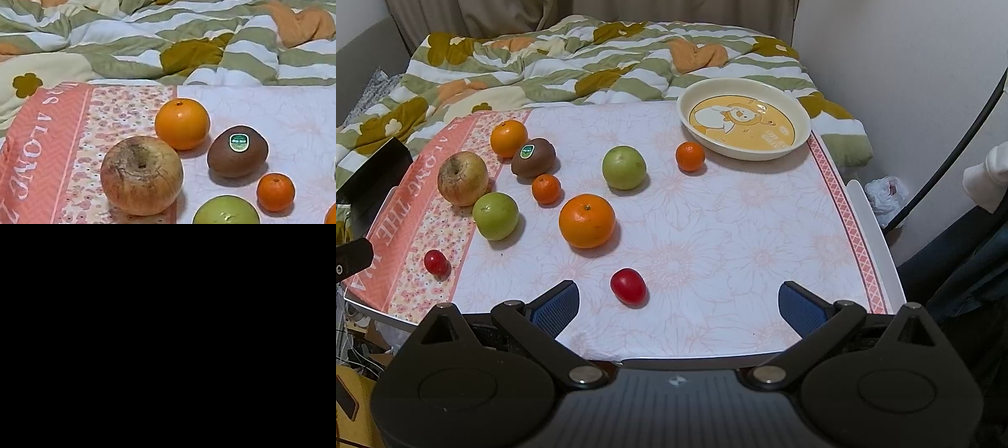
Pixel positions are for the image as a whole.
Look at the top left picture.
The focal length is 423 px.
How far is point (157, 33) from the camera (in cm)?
107.7
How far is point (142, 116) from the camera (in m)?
0.499
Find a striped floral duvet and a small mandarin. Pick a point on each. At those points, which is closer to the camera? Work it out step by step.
Striped floral duvet: pixel (76, 40), depth: about 106.4 cm
Small mandarin: pixel (275, 191), depth: about 36.9 cm
Compare the depths: 36.9 < 106.4
Answer: small mandarin
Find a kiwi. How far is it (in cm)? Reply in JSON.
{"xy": [237, 151], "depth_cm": 39.3}
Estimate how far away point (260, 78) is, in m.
0.846
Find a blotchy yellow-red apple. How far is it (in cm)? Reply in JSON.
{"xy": [142, 176], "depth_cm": 34.9}
